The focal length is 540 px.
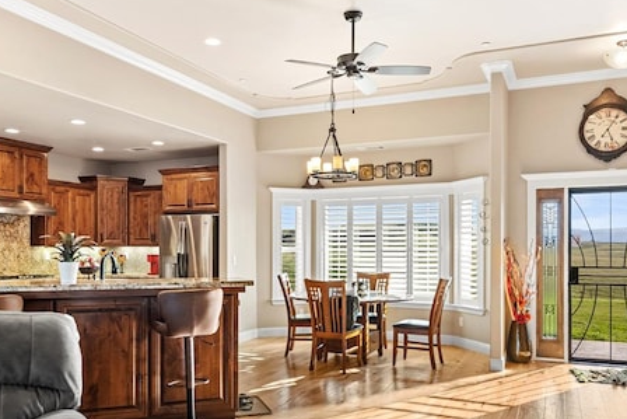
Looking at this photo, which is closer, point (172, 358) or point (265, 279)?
point (172, 358)

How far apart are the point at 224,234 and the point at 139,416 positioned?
353 cm

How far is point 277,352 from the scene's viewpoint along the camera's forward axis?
22.5 ft

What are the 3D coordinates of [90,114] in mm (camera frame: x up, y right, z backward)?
(960, -2263, -5447)

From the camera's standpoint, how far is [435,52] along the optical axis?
18.4 feet

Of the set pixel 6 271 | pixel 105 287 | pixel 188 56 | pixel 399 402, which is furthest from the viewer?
pixel 6 271

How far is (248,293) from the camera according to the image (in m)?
7.76

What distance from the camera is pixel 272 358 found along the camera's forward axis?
21.4ft

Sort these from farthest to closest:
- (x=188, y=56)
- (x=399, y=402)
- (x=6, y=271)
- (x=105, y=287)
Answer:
(x=6, y=271), (x=188, y=56), (x=399, y=402), (x=105, y=287)

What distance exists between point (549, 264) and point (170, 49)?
4.90 m

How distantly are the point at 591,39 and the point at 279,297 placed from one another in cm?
508

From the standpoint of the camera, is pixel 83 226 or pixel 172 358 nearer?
pixel 172 358

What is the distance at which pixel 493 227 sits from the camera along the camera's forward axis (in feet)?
20.1

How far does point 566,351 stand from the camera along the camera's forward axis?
643 centimetres

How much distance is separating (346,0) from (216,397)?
3.27 m

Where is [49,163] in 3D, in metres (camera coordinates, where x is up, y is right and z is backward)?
(0.68, -3.89, -7.88)

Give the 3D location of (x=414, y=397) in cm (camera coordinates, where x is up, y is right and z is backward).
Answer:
(-172, 93, -490)

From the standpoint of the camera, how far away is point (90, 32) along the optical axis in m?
4.86

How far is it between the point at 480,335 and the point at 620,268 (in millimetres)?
2244

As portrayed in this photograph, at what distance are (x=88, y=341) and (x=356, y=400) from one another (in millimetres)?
2357

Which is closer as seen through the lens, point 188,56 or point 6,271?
point 188,56

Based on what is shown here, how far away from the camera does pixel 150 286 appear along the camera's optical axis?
12.8ft

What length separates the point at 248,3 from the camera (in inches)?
172
